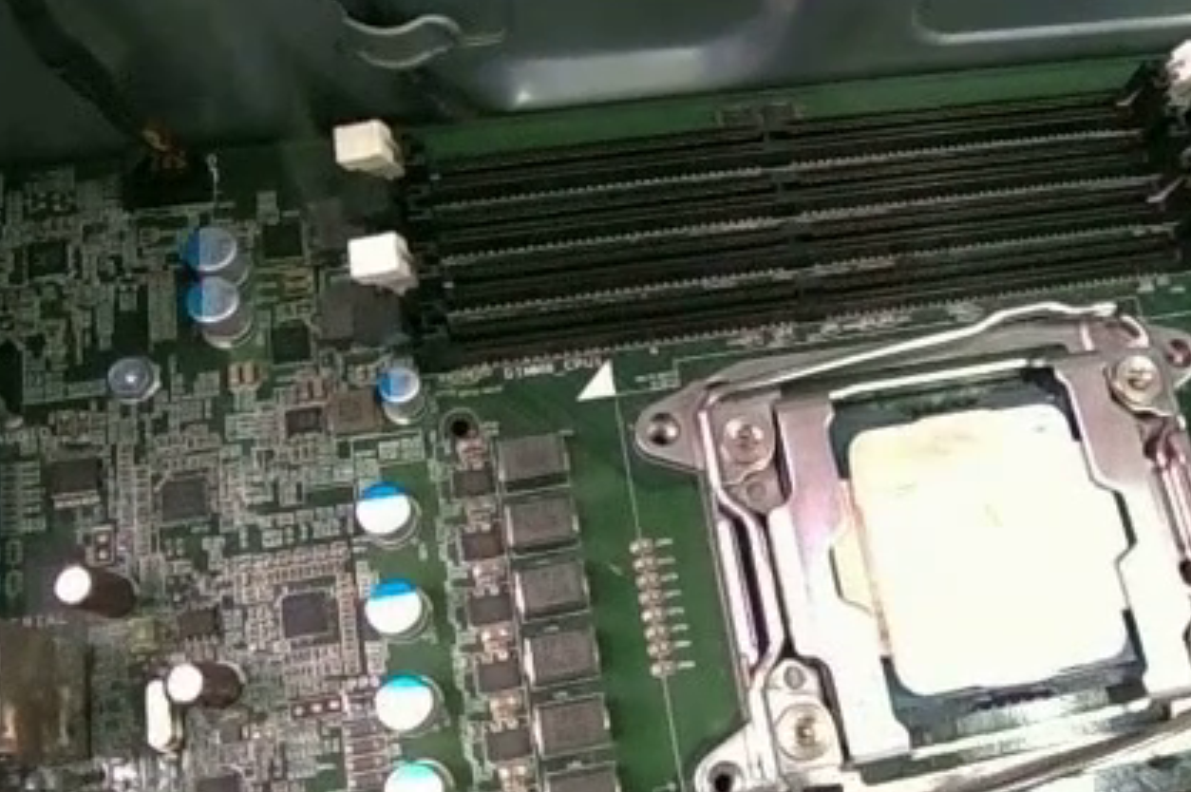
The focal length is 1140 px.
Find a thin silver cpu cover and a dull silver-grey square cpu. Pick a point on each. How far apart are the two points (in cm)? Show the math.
Thin silver cpu cover: at (756, 531), depth ≈ 17.9 cm
Dull silver-grey square cpu: at (995, 548), depth ≈ 18.0 cm
Gap across the image ≈ 3.8 cm
Depth gap = 18.0 − 17.9 = 0.1 cm
Straight-line distance = √(gap across the image² + depth gap²) = √(3.8² + 0.1²) = 3.8 cm
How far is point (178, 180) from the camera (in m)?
0.189
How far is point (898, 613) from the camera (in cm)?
17.5
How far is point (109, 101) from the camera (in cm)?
16.5
